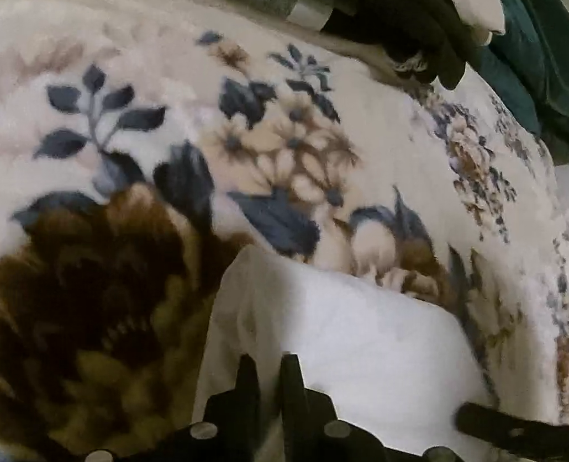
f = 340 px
distance from camera to the spot at (x=408, y=34) - 23.6 centimeters
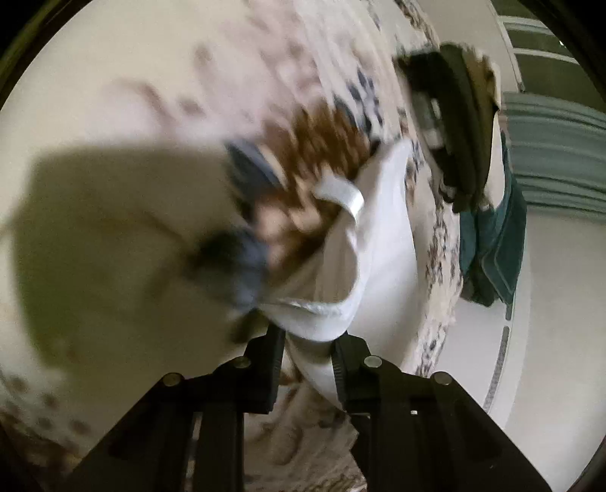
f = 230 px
distance from camera to the spot at (x=315, y=279) - 14.0 centimeters
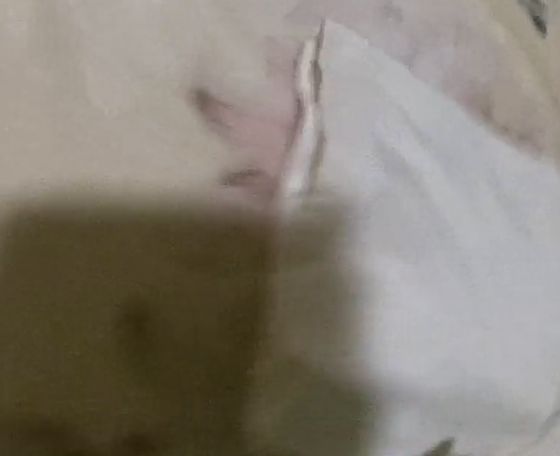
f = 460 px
distance from camera to the spot at (x=236, y=21) - 14.2 centimeters
